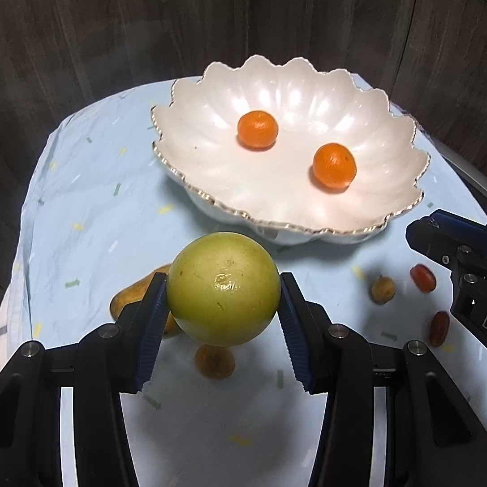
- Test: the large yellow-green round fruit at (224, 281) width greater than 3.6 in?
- No.
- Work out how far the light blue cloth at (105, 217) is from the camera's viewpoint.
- 10.1 in.
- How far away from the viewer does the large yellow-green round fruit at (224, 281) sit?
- 3.6 in.
